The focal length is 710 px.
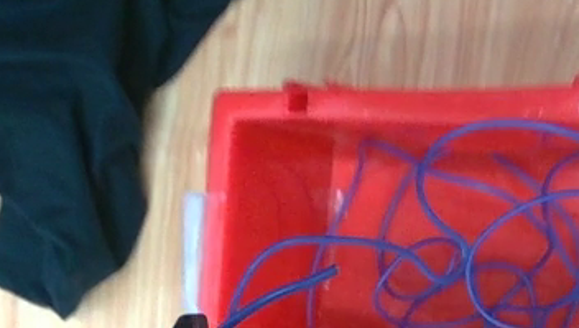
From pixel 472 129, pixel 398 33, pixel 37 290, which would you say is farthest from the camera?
pixel 37 290

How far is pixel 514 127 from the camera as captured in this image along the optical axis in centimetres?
21.5

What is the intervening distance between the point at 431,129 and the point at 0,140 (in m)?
0.191

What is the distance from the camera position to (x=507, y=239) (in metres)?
0.272

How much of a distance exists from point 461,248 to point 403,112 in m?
0.087

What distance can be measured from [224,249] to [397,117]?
75 millimetres

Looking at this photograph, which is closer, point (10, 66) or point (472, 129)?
point (472, 129)

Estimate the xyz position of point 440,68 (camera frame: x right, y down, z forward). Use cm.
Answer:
(5.7, -3.6, 29.0)

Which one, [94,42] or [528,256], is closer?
[528,256]

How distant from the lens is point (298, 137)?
0.274 metres

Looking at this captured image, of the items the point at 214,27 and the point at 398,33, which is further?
the point at 214,27

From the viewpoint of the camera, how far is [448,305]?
0.281 meters

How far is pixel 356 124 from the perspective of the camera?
9.16 inches

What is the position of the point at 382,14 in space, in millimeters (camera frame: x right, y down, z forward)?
(37, -60, 303)

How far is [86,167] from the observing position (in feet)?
1.063

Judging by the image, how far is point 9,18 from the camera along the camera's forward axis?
30.7cm

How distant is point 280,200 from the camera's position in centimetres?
27.1

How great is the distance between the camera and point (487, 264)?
274mm

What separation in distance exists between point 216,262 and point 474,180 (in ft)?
0.343

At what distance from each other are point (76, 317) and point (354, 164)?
19.0 centimetres

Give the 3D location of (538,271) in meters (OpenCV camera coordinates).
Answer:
(0.090, 0.039, 0.265)

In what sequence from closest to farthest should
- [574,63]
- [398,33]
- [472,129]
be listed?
[472,129] → [574,63] → [398,33]

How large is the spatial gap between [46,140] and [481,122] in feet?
0.637
